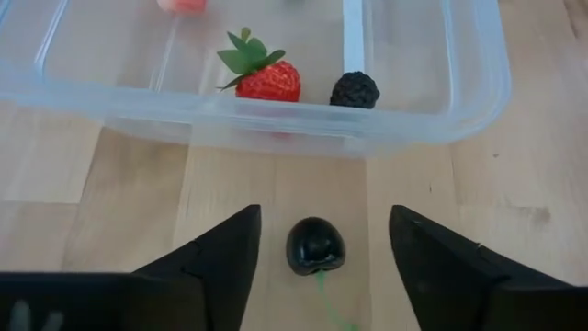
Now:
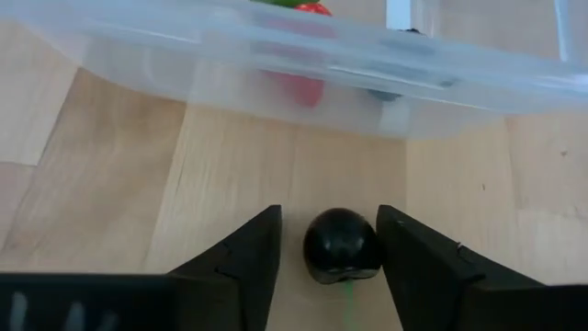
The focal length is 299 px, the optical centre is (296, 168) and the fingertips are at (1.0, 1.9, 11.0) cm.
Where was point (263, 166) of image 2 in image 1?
[251, 187]
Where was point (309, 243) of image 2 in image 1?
[289, 245]
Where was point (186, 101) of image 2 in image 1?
[188, 144]
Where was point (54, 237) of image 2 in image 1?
[97, 255]
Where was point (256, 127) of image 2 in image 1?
[244, 158]
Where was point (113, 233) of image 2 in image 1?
[140, 248]
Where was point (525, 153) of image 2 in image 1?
[463, 158]
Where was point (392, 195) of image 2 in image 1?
[356, 201]
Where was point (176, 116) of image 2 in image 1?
[181, 155]
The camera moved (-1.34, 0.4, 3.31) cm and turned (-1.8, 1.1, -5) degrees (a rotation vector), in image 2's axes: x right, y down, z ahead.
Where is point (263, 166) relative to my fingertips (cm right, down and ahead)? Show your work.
In image 1: (251, 187)
Lens distortion: small
Corrected for the turn = (251, 187) rotated by (1.8, -1.1, 5) degrees = (244, 173)
Disparity in x = 244 - 263 = -19 px
Pixels from centre = 244 - 296 = -52 px
Depth = (focal length · move right - pixels from centre · move ahead) / disparity = (299 · (-1.34) - (-52) · 3.31) / (-19) = (-400.66 - (-172.12)) / (-19) = -228.54 / (-19) = 12.0 cm
Right of the camera = (x - centre x) · depth / focal length = (263 - 296) · 12.0 / 299 = -1.3 cm
Down from the camera = (y - centre y) · depth / focal length = (166 - 168) · 12.0 / 299 = -0.1 cm
Offset = (right, down, depth) - fingertips = (-1.3, -0.1, 12.0) - (1.0, 1.9, 11.0) = (-2.3, -2.0, 1.0) cm
Between the fingers? no
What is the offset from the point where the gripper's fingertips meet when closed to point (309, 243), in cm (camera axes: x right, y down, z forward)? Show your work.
In image 1: (289, 245)
Lens distortion: small
Corrected for the turn = (289, 245) rotated by (1.8, -1.1, 5) degrees = (277, 234)
Disparity in x = 277 - 309 = -32 px
Pixels from centre = 277 - 296 = -19 px
Depth = (focal length · move right - pixels from centre · move ahead) / disparity = (299 · (-1.34) - (-19) · 3.31) / (-32) = (-400.66 - (-62.89)) / (-32) = -337.77 / (-32) = 10.6 cm
Right of the camera = (x - centre x) · depth / focal length = (309 - 296) · 10.6 / 299 = 0.5 cm
Down from the camera = (y - centre y) · depth / focal length = (243 - 168) · 10.6 / 299 = 2.7 cm
Offset = (right, down, depth) - fingertips = (0.5, 2.7, 10.6) - (1.0, 1.9, 11.0) = (-0.5, 0.8, -0.4) cm
Between the fingers? yes
